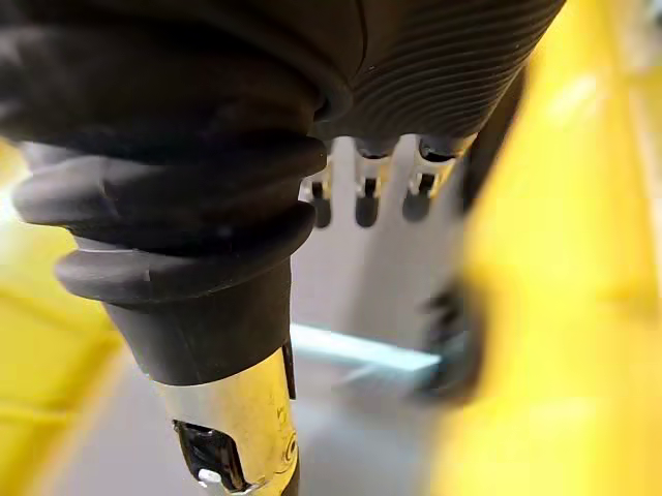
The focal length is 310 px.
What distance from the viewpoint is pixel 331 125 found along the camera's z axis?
3.71 inches

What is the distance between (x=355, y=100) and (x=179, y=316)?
0.227 ft

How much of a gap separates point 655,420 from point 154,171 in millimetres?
277

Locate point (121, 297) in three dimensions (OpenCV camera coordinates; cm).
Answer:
(-3.9, 0.7, 6.1)

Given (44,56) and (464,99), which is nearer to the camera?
(44,56)

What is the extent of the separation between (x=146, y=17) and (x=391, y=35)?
44mm

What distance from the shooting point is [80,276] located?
0.198 feet

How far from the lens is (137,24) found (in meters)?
0.041

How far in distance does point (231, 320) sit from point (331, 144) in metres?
0.086

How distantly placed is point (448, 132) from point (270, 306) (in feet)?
0.261

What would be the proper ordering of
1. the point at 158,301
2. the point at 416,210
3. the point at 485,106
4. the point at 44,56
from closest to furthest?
the point at 44,56
the point at 158,301
the point at 485,106
the point at 416,210

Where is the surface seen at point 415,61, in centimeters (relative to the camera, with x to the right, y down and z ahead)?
(2.1, -4.5, 7.0)

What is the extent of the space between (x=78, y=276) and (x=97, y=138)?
0.092 ft

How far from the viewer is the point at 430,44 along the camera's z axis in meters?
0.066

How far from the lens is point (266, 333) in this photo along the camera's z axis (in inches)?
3.24

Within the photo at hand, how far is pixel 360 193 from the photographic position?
7.00 inches

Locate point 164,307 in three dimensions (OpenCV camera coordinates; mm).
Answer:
(-34, 10, 68)

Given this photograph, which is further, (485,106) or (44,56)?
(485,106)

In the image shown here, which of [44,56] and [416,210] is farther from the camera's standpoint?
[416,210]

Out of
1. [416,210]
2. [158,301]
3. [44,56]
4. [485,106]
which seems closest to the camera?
[44,56]

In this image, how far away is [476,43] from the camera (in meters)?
0.068

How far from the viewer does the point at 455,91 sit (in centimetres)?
8.2

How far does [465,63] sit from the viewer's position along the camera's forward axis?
2.87 inches
